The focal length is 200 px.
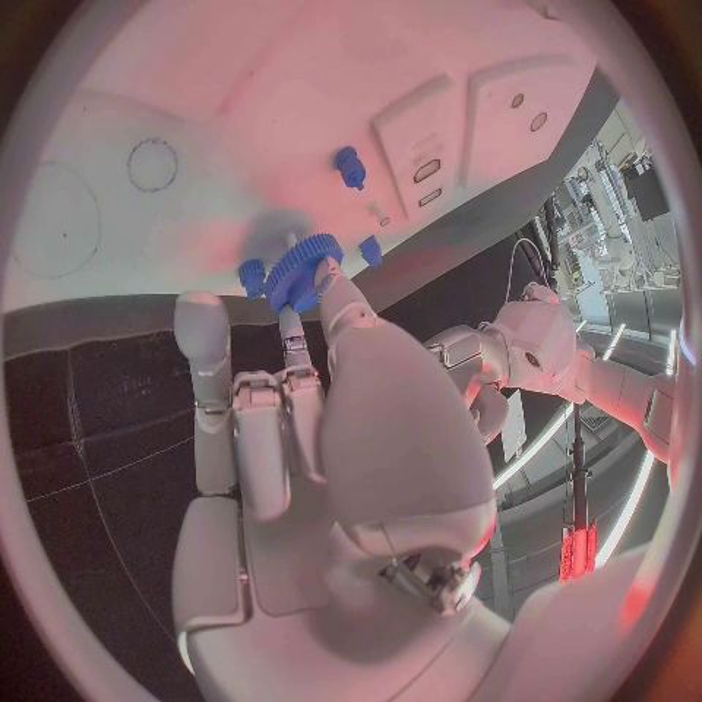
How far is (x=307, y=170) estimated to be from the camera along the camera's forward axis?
0.313ft

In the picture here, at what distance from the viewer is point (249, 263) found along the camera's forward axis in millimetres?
141

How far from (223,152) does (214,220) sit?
38 millimetres

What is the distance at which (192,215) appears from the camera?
3.12 inches

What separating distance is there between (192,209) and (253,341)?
65.5cm

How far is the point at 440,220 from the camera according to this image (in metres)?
0.22

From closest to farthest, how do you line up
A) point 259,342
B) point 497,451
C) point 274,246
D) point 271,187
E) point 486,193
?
1. point 271,187
2. point 274,246
3. point 486,193
4. point 259,342
5. point 497,451

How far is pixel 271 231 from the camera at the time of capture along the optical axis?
128 mm

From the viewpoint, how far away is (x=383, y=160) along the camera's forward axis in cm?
10.7

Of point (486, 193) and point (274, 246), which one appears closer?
point (274, 246)

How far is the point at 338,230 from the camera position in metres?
0.17

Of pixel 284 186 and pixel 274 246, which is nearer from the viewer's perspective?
pixel 284 186

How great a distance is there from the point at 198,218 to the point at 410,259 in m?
0.32

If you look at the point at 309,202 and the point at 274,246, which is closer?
the point at 309,202

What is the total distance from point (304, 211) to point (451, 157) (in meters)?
0.12

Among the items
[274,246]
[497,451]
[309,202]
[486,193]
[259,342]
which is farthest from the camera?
[497,451]

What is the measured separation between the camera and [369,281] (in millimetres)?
341

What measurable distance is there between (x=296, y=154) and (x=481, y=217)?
1.056 ft

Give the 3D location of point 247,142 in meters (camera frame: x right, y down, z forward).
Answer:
(-0.045, -0.077, 0.064)

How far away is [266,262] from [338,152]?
96 millimetres

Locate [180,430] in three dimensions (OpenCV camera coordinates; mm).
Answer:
(-509, 199, 463)

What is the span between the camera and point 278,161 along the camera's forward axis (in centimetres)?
8.2

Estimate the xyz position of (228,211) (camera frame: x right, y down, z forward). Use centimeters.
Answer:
(-6.8, -6.5, 9.2)
